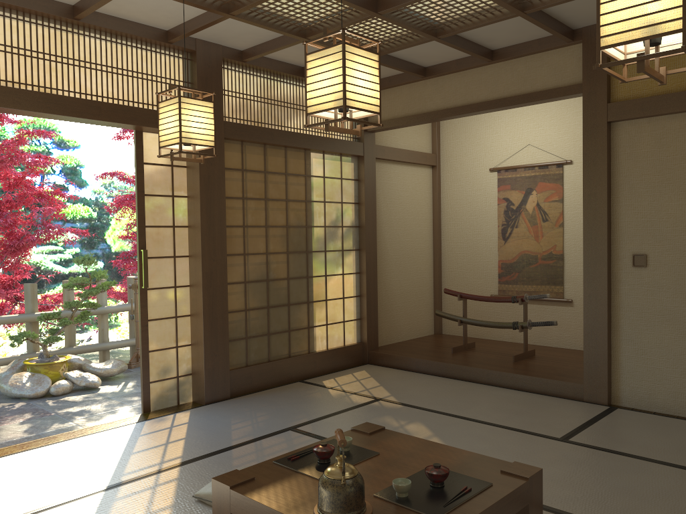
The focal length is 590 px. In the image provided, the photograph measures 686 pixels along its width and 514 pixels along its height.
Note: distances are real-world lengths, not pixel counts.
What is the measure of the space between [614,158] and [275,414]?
331 centimetres

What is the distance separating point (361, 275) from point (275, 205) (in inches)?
54.0

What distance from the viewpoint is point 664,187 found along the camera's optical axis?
4410 millimetres

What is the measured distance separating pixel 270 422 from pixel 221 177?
6.72 ft

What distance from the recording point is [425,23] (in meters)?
4.51

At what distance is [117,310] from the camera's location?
23.4ft

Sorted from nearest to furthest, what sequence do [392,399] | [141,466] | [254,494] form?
1. [254,494]
2. [141,466]
3. [392,399]

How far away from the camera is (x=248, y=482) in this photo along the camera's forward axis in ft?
8.15

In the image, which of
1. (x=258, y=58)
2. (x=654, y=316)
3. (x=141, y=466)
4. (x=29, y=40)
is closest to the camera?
(x=141, y=466)

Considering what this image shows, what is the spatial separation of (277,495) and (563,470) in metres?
1.88

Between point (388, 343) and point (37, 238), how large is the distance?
417 centimetres

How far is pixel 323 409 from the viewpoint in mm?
4681

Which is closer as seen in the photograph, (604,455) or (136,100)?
(604,455)

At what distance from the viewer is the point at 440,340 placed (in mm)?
6972

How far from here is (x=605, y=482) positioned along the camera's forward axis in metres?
3.23

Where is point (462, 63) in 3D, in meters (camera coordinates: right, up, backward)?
(1.10, 1.78, -5.46)

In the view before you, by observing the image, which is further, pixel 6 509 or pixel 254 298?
pixel 254 298

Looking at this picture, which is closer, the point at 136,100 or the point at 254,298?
the point at 136,100

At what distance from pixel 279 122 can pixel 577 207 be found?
10.5 ft

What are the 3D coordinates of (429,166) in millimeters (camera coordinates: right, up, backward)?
(1069, 1110, -7320)

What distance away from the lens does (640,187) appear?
453 cm

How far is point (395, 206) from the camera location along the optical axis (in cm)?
684

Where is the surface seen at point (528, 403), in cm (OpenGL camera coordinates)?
(149, -117, -477)
